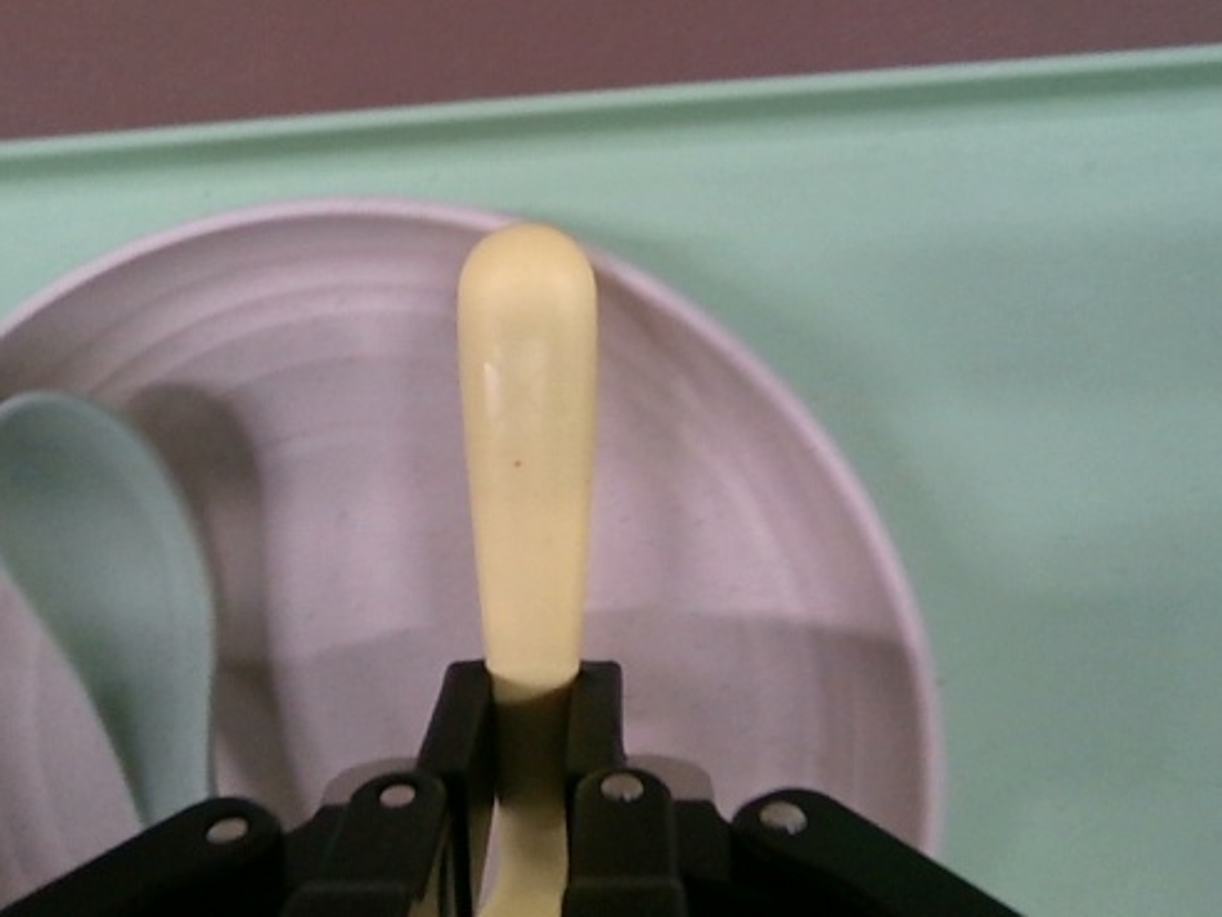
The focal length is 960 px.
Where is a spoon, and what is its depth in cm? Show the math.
Pixel: (80, 515)
Opposite edges: (14, 399), (209, 742)
Size in the image = sqrt((209 - 14)**2 + (742 - 399)**2) = 395 px
Real size ~ 7.0 cm
Distance = focal length * real size / size in the image = 960 * 7.0 / 395 = 17.0 cm
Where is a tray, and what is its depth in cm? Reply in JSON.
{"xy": [1069, 296], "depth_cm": 18.0}
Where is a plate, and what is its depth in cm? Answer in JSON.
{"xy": [274, 341], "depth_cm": 18.1}
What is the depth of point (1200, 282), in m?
0.179
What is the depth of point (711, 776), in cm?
18.2
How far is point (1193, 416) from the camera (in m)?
0.180
